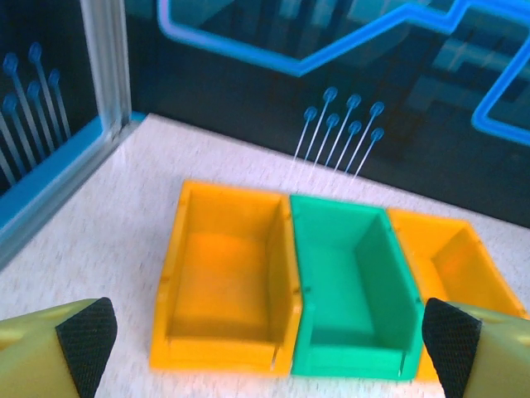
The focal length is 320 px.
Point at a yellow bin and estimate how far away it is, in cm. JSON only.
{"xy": [228, 304], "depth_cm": 34.6}
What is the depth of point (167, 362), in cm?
26.8
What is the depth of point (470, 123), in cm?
47.1
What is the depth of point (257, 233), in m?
0.41
